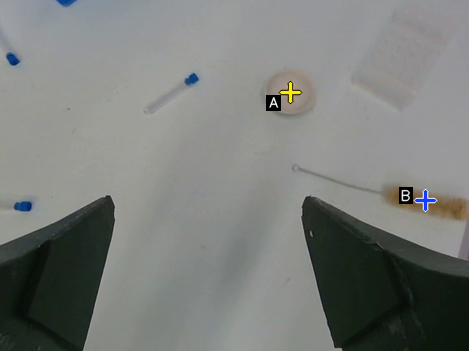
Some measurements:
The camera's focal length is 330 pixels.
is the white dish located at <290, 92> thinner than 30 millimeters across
No.
